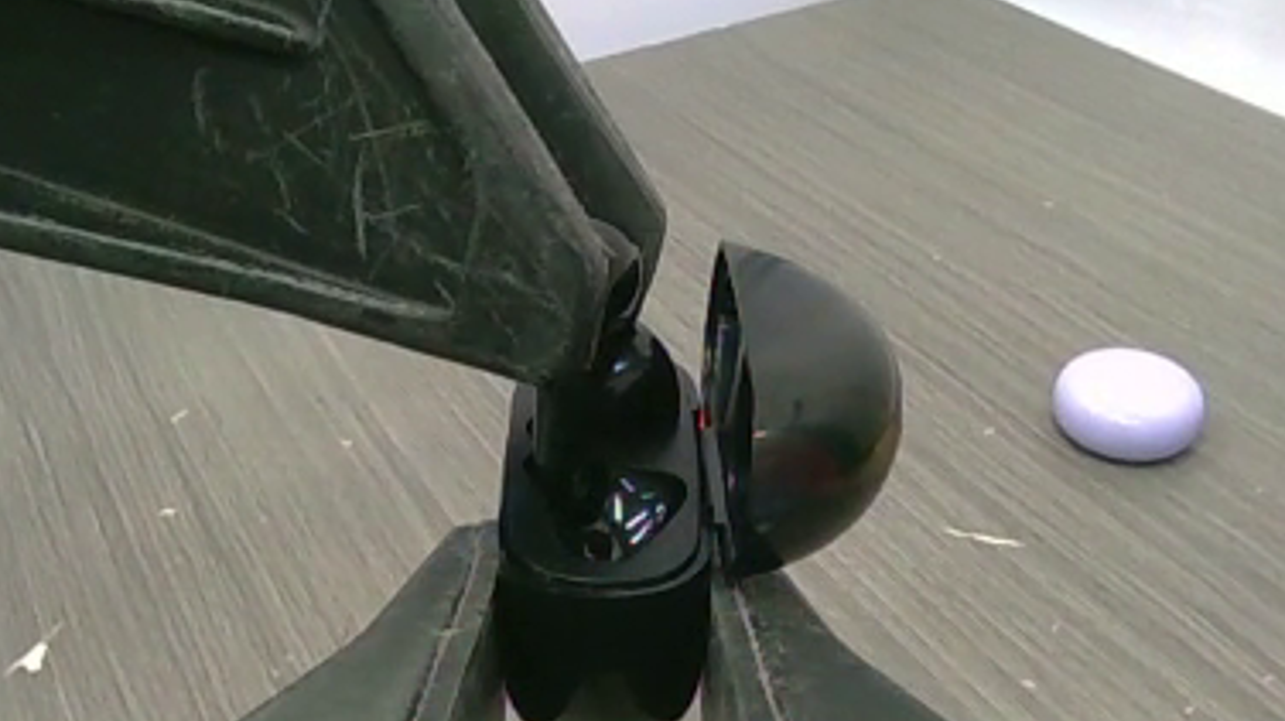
What's the camera's distance to the lilac round case? I need it in mm.

444 mm

Width across the lilac round case, please. I need it in mm.

48 mm

